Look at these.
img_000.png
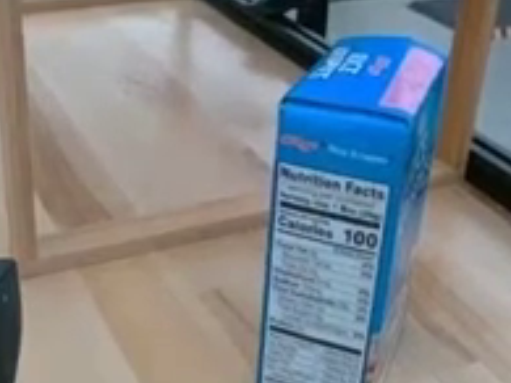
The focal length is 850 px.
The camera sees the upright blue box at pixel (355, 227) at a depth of 27 centimetres.
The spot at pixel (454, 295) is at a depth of 38 centimetres.
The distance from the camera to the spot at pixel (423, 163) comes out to 30 centimetres.
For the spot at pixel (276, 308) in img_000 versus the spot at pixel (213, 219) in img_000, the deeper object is the spot at pixel (213, 219) in img_000.
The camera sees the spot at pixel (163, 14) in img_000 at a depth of 71 centimetres.
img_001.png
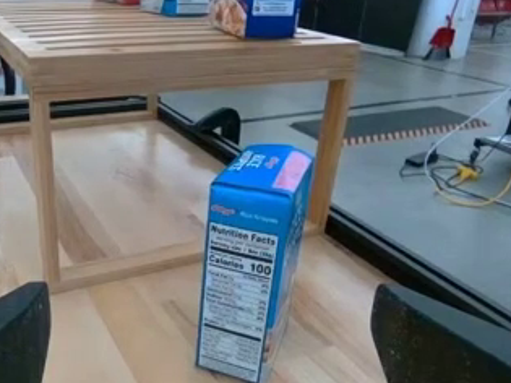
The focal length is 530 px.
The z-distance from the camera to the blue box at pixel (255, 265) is 27 centimetres.
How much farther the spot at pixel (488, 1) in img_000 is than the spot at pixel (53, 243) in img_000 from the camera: 7 centimetres.
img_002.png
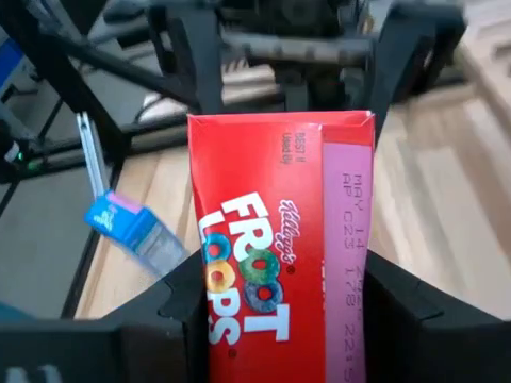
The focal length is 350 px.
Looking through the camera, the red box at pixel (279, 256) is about 7 centimetres away.
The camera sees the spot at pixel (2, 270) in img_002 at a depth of 172 centimetres.
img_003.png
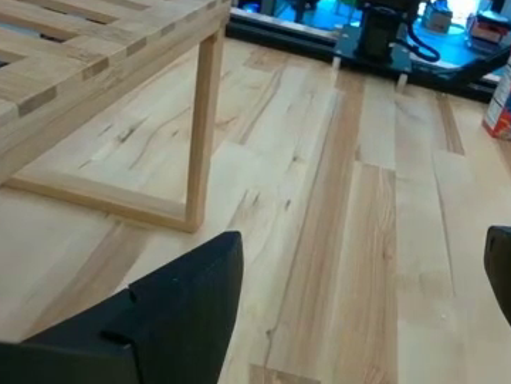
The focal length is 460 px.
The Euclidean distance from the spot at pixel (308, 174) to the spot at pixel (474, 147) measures 27 centimetres.
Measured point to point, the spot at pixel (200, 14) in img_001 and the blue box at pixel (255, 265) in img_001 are 32 centimetres apart.
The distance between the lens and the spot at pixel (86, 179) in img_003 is 38 centimetres.
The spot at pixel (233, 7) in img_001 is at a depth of 41 centimetres.
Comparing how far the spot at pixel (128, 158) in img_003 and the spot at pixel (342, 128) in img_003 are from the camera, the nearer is the spot at pixel (128, 158) in img_003.
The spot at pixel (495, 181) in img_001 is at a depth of 357 centimetres.
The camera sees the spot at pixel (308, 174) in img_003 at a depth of 44 centimetres.
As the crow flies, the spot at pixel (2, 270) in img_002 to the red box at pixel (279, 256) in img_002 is 215 centimetres.
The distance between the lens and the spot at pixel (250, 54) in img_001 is 38 centimetres.
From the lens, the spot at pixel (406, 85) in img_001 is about 515 centimetres away.
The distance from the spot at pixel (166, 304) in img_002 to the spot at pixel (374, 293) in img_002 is 4 centimetres.
